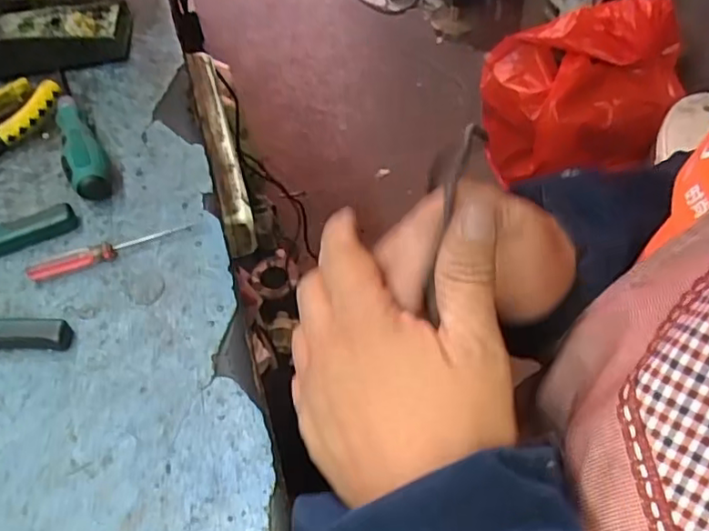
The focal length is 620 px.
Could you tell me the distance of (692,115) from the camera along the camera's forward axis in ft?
3.90

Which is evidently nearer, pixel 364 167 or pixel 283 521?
pixel 283 521

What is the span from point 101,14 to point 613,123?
1012 millimetres

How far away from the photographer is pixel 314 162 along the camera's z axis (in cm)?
161.2

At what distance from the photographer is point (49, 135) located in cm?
50.6

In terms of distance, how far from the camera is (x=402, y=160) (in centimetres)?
173.5

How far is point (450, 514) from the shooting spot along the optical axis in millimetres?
205

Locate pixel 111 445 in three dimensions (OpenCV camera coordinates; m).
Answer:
(-0.140, 0.104, 0.349)

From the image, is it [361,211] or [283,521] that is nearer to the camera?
[283,521]

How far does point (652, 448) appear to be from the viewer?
0.23m

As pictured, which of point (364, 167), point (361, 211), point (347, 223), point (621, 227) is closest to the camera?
point (347, 223)

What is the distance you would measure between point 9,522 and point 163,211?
0.22m

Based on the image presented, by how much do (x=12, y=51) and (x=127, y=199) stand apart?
0.649ft

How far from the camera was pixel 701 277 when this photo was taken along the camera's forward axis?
0.24 metres

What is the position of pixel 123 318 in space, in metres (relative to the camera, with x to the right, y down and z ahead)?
(-0.150, 0.035, 0.398)

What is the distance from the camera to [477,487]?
208 millimetres

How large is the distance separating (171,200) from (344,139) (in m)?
1.24

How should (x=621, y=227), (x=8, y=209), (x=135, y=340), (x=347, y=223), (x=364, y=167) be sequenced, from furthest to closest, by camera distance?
(x=364, y=167) → (x=8, y=209) → (x=135, y=340) → (x=621, y=227) → (x=347, y=223)

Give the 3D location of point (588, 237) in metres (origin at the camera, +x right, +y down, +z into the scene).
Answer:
(0.124, -0.015, 0.330)

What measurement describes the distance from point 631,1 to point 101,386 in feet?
4.15

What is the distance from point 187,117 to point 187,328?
0.20 meters

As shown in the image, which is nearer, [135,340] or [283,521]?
[283,521]

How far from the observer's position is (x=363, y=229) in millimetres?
1483
